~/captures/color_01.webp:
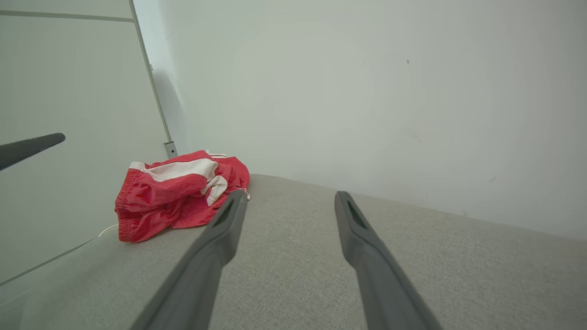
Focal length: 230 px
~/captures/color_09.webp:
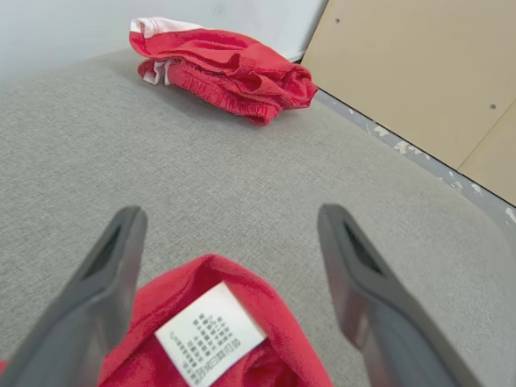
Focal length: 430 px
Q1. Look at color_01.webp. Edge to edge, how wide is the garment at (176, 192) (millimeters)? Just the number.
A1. 123

